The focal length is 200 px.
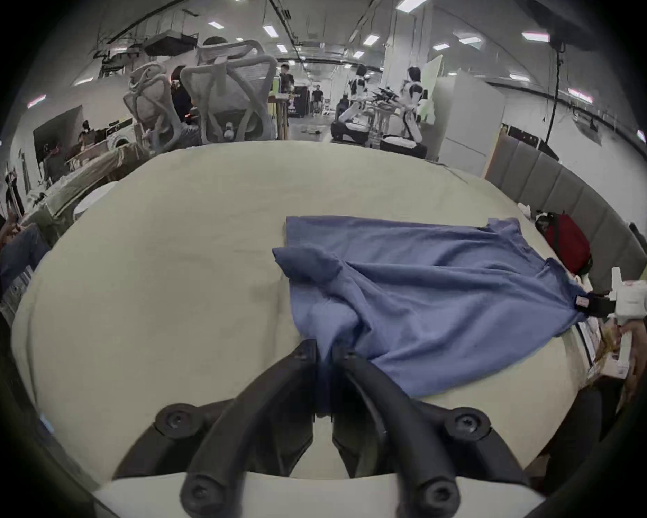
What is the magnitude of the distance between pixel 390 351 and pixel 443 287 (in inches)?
4.64

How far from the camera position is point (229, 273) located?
0.782 feet

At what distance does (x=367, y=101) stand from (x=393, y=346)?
391.2cm

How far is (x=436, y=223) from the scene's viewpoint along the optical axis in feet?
1.286

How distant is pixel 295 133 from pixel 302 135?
1.041ft

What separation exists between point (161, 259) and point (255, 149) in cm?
64.8

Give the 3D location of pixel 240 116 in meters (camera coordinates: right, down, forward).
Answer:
(-0.480, -0.833, 0.888)

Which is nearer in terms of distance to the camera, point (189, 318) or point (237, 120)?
point (189, 318)

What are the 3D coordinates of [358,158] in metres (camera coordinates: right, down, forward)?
(0.134, -0.387, 0.689)

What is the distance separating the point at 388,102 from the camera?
89.55 inches

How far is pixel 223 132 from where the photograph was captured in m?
0.921

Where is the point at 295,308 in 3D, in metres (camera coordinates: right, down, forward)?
(-0.030, 0.052, 0.203)

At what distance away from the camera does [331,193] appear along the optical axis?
431 mm

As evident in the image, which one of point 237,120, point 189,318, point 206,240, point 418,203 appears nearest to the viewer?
point 189,318

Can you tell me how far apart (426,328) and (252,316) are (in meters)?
0.185

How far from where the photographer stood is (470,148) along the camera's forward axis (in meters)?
2.249

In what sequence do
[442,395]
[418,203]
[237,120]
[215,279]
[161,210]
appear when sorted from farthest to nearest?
[237,120] → [418,203] → [161,210] → [215,279] → [442,395]

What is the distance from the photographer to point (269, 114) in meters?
1.040

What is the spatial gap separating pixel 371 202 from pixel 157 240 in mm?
439

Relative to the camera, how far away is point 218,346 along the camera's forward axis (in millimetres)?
170

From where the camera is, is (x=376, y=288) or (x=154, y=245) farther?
(x=154, y=245)

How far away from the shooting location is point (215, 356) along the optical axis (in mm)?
162
